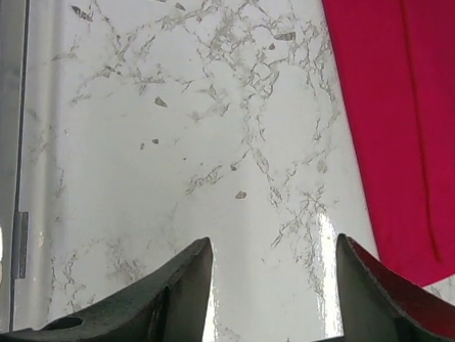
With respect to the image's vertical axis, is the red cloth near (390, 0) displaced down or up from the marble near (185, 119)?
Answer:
Up
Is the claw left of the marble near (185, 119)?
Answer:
No
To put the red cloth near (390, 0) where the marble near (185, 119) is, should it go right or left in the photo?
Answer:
Left
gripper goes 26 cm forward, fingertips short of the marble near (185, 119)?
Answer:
No
